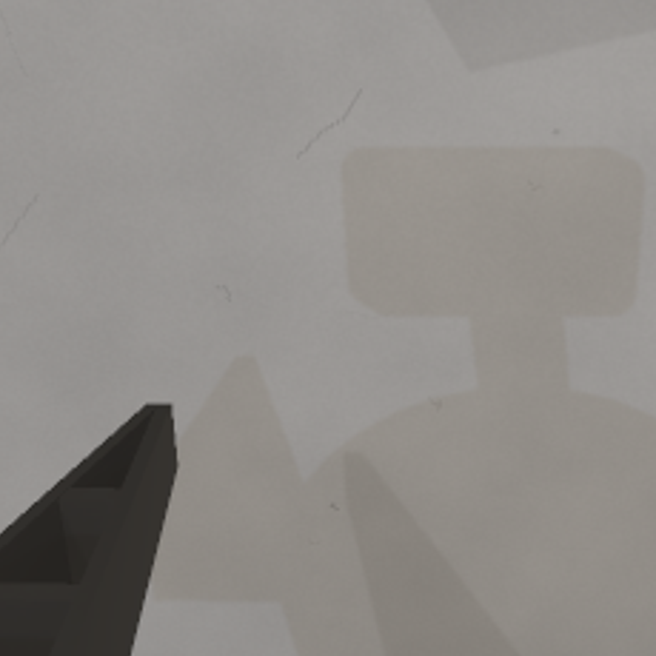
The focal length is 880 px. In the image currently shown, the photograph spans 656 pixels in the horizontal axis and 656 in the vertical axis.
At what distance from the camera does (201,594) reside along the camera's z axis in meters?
0.19

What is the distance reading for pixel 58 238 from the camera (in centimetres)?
14.3

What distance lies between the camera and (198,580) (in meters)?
0.18

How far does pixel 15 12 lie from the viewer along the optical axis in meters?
0.12

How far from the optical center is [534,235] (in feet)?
0.45
